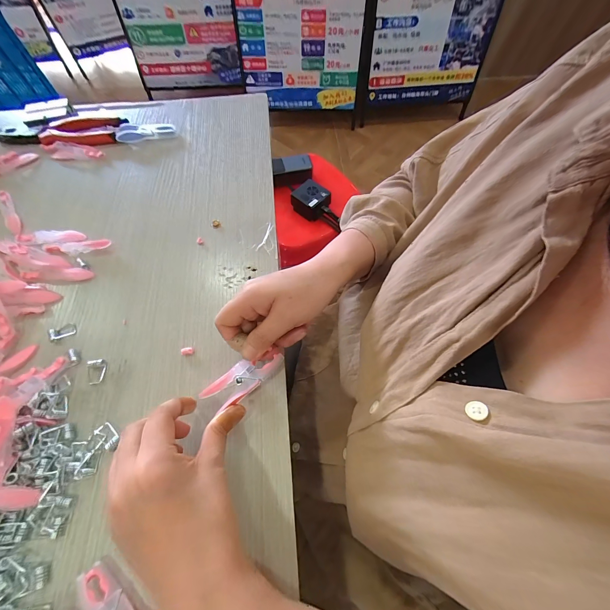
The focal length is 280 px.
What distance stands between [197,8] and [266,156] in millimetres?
2337

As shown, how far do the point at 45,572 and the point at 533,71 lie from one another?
2579 millimetres

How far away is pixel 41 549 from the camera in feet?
0.710

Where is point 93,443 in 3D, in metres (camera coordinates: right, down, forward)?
(-0.189, 0.124, 0.248)

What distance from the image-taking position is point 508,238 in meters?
0.179

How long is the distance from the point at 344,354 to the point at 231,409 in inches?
5.17

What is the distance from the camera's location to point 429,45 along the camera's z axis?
1.471 m

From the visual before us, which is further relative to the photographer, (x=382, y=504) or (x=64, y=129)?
(x=64, y=129)

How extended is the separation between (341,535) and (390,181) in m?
0.442

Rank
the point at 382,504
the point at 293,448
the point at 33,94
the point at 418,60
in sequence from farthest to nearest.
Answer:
1. the point at 33,94
2. the point at 418,60
3. the point at 293,448
4. the point at 382,504

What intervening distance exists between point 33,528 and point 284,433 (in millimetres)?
208

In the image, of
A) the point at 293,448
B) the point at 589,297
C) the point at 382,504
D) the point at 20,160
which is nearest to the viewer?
the point at 589,297

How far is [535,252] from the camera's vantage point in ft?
0.525

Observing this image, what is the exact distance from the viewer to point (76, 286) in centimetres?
31.8

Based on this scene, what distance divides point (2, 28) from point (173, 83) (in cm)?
83.6

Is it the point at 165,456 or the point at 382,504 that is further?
the point at 382,504

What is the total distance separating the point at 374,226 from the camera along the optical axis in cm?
29.3

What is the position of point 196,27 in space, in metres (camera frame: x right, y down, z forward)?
(-0.725, -1.854, 1.855)

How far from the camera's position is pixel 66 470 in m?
0.236

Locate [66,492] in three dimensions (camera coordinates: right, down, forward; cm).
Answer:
(-19.8, 15.6, 23.0)

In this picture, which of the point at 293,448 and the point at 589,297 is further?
the point at 293,448

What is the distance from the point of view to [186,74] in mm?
1790

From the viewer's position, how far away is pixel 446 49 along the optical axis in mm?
1474
